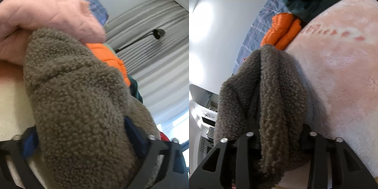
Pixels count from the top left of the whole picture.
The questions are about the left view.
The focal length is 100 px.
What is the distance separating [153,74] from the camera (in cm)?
100.4

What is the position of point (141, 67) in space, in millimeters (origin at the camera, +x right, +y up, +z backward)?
(588, 319, -1068)

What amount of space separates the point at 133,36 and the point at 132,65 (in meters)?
0.424

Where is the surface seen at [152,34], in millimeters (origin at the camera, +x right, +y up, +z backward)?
(774, 737, -912)

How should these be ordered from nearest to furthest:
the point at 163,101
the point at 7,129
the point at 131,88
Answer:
the point at 7,129
the point at 131,88
the point at 163,101

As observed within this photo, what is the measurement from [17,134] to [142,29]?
1.510 meters

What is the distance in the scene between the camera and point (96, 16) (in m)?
0.854

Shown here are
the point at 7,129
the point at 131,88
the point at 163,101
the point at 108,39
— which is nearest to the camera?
the point at 7,129

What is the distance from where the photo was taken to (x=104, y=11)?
86.2 centimetres

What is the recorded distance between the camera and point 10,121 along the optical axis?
0.069 metres

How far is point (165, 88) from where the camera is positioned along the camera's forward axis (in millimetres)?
945

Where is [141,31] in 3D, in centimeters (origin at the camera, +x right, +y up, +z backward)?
(67.4, 84.1, -101.2)

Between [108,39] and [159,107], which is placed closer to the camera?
[159,107]

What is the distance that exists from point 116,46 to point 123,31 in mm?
261

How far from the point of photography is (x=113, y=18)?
45.74 inches

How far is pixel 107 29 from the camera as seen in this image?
1.248m

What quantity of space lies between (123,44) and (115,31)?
0.829 feet

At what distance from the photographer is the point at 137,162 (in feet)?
0.197

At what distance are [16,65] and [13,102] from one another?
55 millimetres

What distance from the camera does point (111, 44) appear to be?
4.052 ft

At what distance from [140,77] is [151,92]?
0.732ft

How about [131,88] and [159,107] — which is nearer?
[131,88]

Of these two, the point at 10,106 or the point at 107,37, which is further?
the point at 107,37
